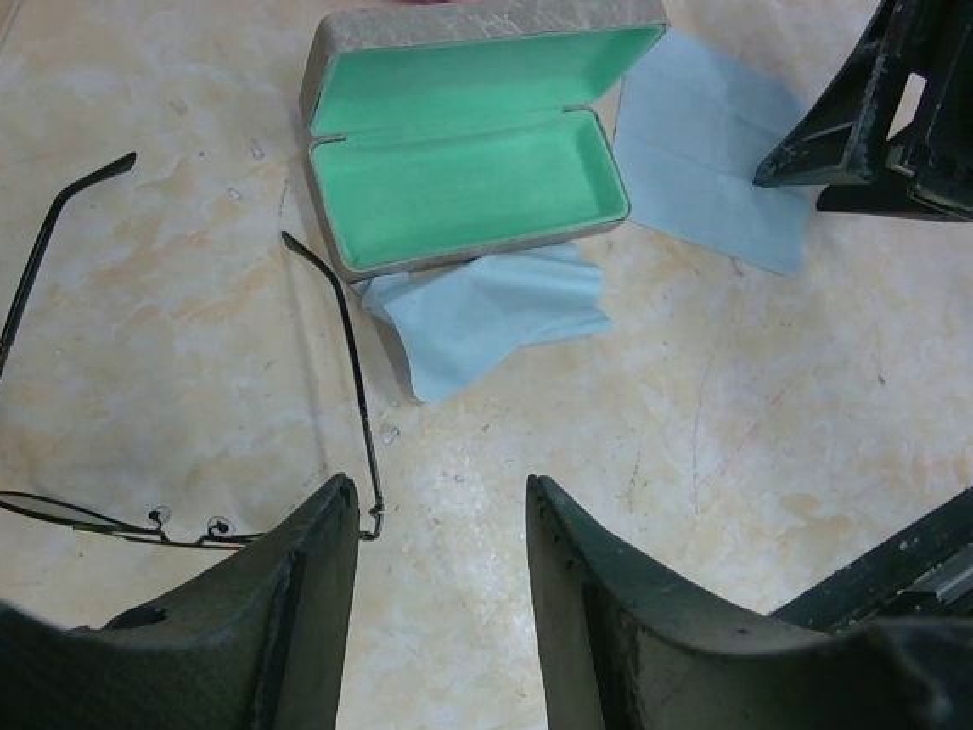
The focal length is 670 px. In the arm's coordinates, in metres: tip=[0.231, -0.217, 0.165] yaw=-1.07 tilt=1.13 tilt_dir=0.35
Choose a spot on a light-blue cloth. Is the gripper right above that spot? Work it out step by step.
Light-blue cloth: pixel (703, 117)
Spot straight below the gripper: (342, 529)
Gap right in the image ~ 0.208 m
Gap up in the image ~ 0.247 m
Image right, in the arm's axes = (cos(yaw), sin(yaw)) = (cos(-1.07), sin(-1.07)) = (0.480, -0.877)
Image up, in the arm's axes = (-sin(yaw), cos(yaw)) = (0.877, 0.480)
Move = gap right * image right + gap up * image up = 0.208 * (0.480, -0.877) + 0.247 * (0.877, 0.480) = (0.316, -0.064) m
Target = tip + move = (0.231, -0.217) + (0.316, -0.064) = (0.547, -0.281) m
Distance to move = sqrt(0.316**2 + (-0.064)**2) = 0.322 m
Lined up (within 0.02 m)? 0.322 >= 0.02, so no
